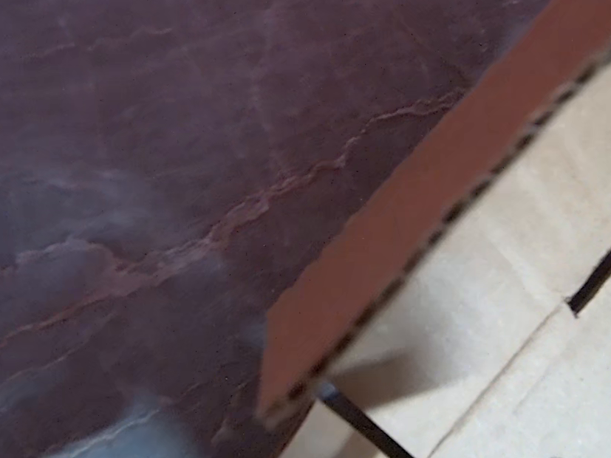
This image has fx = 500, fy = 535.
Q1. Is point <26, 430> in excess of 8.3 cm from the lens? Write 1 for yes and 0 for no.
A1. 1

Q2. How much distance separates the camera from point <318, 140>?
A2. 0.129 m

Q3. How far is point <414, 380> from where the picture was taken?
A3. 0.121 m

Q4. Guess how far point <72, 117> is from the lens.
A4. 0.111 m

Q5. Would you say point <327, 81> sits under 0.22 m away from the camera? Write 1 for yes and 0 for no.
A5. 1

